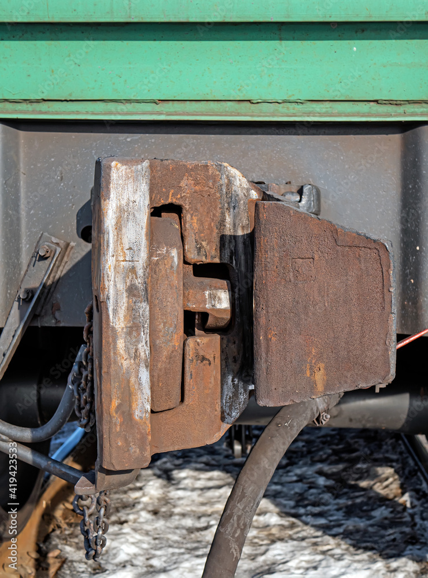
Would the railway coupler near (223, 305) make it through a 30 inches-wide passage?
=> Yes.
